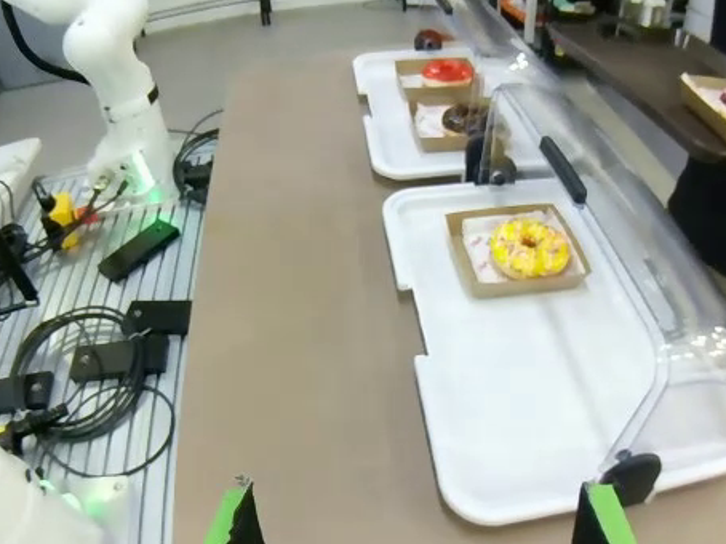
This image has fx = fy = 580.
- When the brown cardboard tray at (x=565, y=280) is dragged toward the photo's centre, which side of it trails, left or right?
- Right
- To move the yellow donut away from the middle of the image, do I slide it right or left?
- Right
- Want the brown cardboard tray at (x=565, y=280) farther from the image centre? Push it from which side, left or right?
- Left
